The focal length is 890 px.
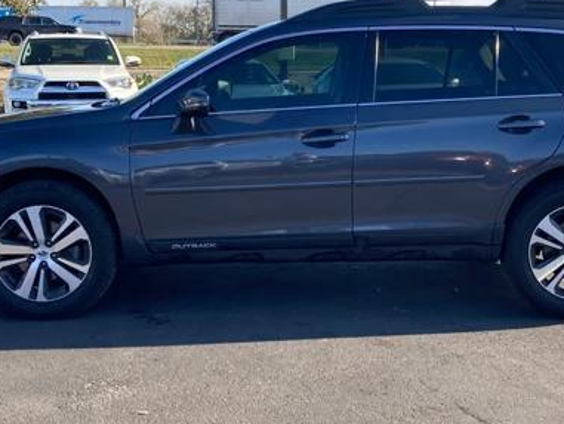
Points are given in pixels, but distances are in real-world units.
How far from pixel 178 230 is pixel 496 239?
1903 millimetres

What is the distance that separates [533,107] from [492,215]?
2.27 feet

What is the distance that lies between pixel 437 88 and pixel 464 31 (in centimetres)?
39

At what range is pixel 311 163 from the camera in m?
5.17

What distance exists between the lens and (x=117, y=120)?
5.24 m

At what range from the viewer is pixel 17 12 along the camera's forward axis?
69.2 ft

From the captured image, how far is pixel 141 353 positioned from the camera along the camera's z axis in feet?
15.8

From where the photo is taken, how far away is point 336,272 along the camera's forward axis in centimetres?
644

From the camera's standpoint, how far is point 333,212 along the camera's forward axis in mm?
5238

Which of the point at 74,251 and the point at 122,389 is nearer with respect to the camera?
the point at 122,389

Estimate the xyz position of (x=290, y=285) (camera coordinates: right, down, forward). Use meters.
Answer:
(0.06, 0.50, 6.13)

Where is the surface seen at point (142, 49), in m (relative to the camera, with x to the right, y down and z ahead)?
(-7.96, -9.27, 50.60)

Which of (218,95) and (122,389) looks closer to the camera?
(122,389)

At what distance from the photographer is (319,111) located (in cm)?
521

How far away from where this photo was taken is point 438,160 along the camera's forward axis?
5.18 meters

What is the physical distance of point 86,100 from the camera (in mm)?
13191

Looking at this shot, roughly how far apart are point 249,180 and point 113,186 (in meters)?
0.79

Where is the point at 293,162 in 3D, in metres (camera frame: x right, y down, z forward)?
(0.07, -0.29, 5.17)

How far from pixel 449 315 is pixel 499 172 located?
3.07 feet

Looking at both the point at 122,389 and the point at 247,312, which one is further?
the point at 247,312

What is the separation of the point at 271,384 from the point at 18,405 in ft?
3.87
